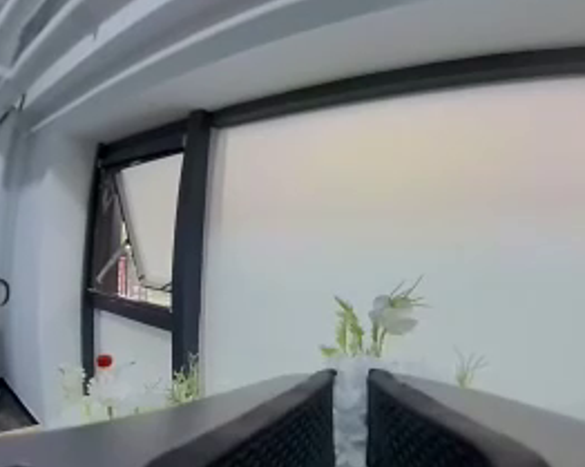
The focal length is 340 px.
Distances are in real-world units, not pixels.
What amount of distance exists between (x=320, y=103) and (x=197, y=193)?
63.7cm

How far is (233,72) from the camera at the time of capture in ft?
3.41

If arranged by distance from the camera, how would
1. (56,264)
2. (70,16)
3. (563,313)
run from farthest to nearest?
1. (56,264)
2. (70,16)
3. (563,313)

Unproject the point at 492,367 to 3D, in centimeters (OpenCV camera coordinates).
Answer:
(53.1, 38.2, 79.7)

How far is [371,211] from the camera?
3.357 feet

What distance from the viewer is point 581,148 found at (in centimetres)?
67.9

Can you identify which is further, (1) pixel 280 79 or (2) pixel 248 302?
(2) pixel 248 302

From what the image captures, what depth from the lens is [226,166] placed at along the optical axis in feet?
4.56

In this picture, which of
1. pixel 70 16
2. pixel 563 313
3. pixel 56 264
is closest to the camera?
pixel 563 313

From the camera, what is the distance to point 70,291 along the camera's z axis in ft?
5.87

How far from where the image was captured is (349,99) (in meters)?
1.05

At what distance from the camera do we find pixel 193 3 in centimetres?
93.6

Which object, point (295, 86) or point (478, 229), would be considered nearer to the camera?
point (478, 229)

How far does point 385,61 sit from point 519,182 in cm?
52.2

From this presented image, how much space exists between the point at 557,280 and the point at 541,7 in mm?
688

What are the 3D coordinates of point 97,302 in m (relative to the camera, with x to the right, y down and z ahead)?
(-1.073, 0.384, 1.781)

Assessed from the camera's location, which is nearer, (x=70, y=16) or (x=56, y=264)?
(x=70, y=16)

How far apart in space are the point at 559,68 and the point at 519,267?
22.40 inches

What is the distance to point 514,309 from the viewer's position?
77.3cm

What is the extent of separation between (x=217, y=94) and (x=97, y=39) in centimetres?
54.1

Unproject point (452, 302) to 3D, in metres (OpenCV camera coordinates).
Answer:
(0.440, 0.202, 0.872)

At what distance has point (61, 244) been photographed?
176.2 cm

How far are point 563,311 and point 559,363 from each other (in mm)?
141
